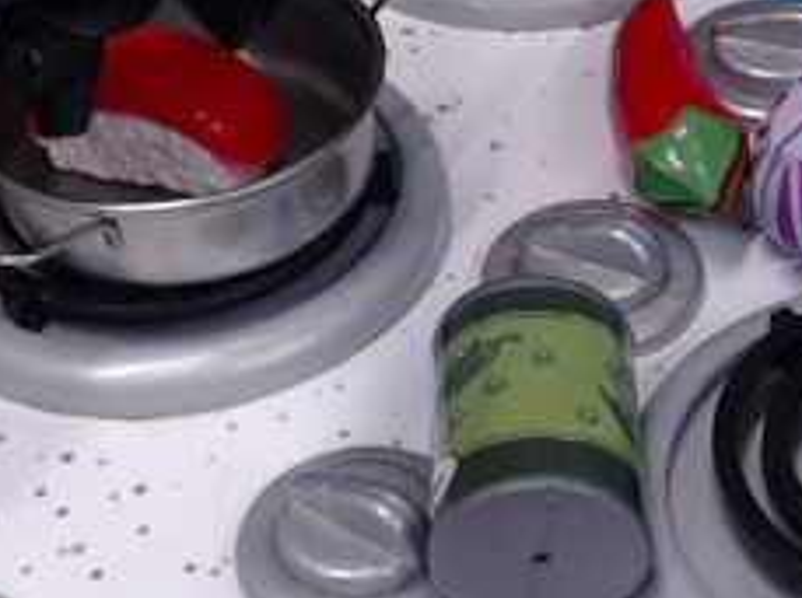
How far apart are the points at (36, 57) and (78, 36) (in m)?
0.011
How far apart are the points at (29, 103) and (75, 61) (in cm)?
4.1
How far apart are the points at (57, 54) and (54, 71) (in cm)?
0.7
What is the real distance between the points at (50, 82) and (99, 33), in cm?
1.5
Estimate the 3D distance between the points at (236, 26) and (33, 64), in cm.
6.8
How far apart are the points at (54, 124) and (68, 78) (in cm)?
2.1
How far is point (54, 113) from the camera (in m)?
0.462
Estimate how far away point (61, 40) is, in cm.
43.8
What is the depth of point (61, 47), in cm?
43.8
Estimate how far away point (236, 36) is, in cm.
50.7
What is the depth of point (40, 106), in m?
0.458
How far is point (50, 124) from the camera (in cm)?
46.8
